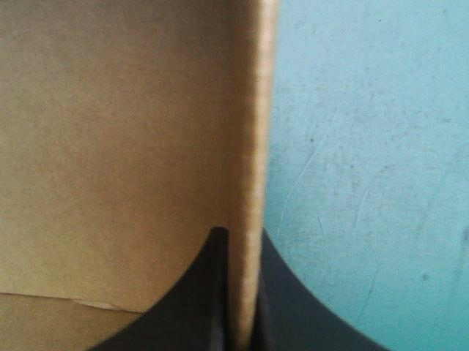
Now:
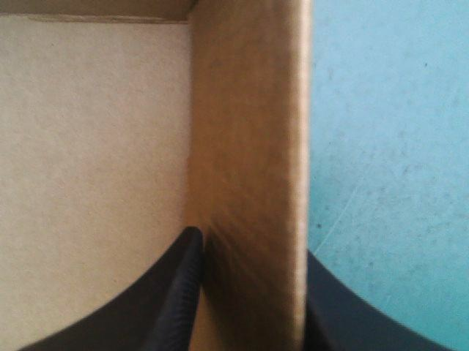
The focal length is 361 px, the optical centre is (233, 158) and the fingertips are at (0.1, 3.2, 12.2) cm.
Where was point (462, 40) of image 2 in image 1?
[405, 3]
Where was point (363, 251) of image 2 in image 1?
[346, 158]
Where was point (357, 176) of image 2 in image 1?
[338, 101]
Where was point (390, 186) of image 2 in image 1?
[362, 108]
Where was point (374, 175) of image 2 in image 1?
[349, 100]
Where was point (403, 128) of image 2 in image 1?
[368, 65]
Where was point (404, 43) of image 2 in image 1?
[364, 6]
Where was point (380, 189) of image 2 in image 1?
[355, 110]
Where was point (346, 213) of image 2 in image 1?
[331, 129]
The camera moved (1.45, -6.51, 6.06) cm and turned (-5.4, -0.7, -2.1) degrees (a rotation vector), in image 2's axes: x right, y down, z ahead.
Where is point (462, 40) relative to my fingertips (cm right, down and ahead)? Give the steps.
Match in image 1: (405, 3)
Lens distortion: small
Corrected for the turn = (405, 3) rotated by (5.4, 0.7, 2.1) degrees = (425, -33)
Shift in y = -33 − 40 = -73 px
Pixels from centre = -33 − 158 = -191 px
Depth = (focal length × move down − pixels from centre × move ahead) ÷ shift = (361 × (-6.51) − (-191) × 6.06) ÷ (-73) = (-2350.11 − (-1157.46)) ÷ (-73) = -1192.65 ÷ (-73) = 16.3 cm
Right of the camera = (x − centre x) × depth ÷ focal length = (462 − 233) × 16.3 ÷ 361 = 10.3 cm
Down from the camera = (y − centre y) × depth ÷ focal length = (40 − 158) × 16.3 ÷ 361 = -5.3 cm
From the fingertips = (right, down, depth) − fingertips = (10.3, -5.3, 16.3) − (0.1, 3.2, 12.2) = (10.2, -8.5, 4.1) cm
Between the fingers? no
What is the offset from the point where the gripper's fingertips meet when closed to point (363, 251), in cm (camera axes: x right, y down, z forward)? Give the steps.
Match in image 1: (346, 158)
Lens distortion: small
Corrected for the turn = (346, 158) rotated by (5.4, 0.7, 2.1) degrees = (352, 128)
Shift in y = 128 − 251 = -123 px
Pixels from centre = 128 − 158 = -30 px
Depth = (focal length × move down − pixels from centre × move ahead) ÷ shift = (361 × (-6.51) − (-30) × 6.06) ÷ (-123) = (-2350.11 − (-181.8)) ÷ (-123) = -2168.31 ÷ (-123) = 17.6 cm
Right of the camera = (x − centre x) × depth ÷ focal length = (363 − 233) × 17.6 ÷ 361 = 6.3 cm
Down from the camera = (y − centre y) × depth ÷ focal length = (251 − 158) × 17.6 ÷ 361 = 4.5 cm
From the fingertips = (right, down, depth) − fingertips = (6.3, 4.5, 17.6) − (0.1, 3.2, 12.2) = (6.2, 1.3, 5.4) cm
Between the fingers? no
